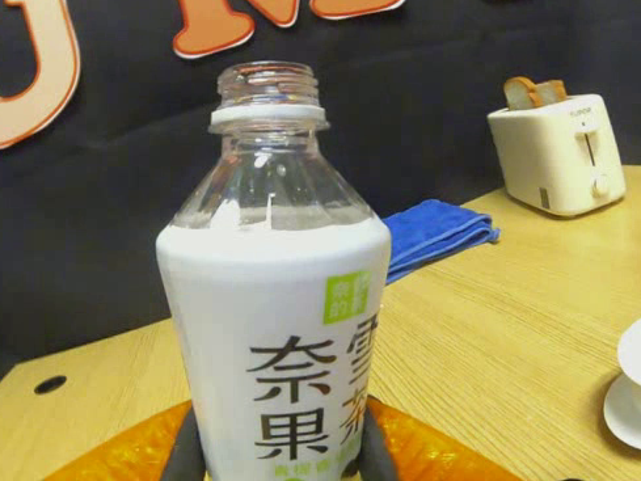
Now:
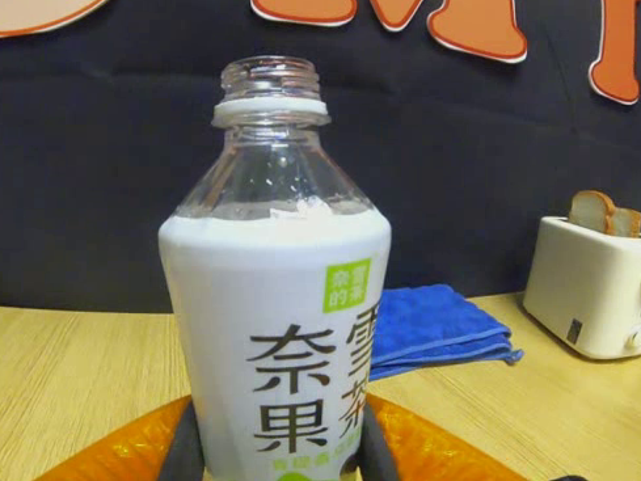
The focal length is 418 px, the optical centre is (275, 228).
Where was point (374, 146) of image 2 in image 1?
hidden
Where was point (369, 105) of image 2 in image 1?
hidden
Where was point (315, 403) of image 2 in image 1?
moved
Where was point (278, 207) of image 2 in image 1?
moved
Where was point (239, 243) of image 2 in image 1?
moved
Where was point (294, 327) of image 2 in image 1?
moved
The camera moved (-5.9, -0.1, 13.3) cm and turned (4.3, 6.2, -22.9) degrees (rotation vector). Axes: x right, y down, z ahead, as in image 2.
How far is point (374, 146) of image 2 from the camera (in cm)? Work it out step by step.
In image 1: hidden, so can't triangulate
Estimated depth ≈ 49.5 cm
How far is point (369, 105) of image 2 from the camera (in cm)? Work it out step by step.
In image 1: hidden, so can't triangulate
Estimated depth ≈ 47.8 cm
